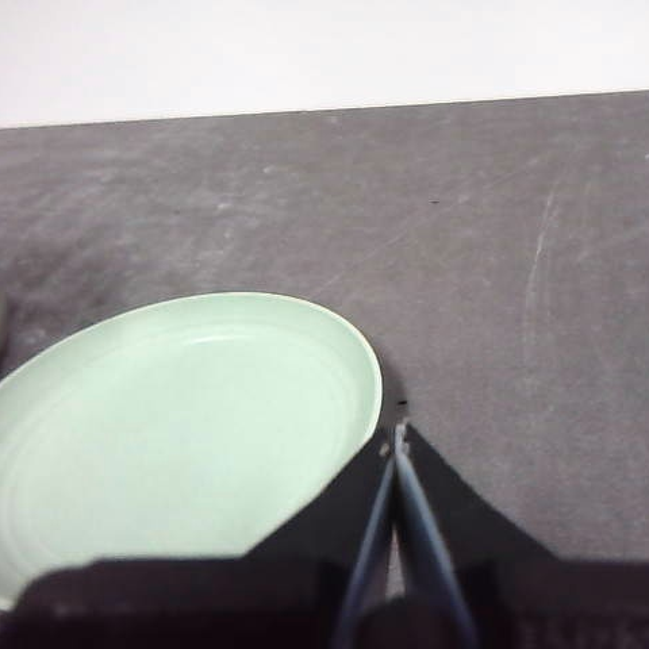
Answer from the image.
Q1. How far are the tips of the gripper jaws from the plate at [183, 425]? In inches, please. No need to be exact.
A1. 8

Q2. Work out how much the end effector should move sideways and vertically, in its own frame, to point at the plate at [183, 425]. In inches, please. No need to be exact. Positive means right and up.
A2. -4, -3

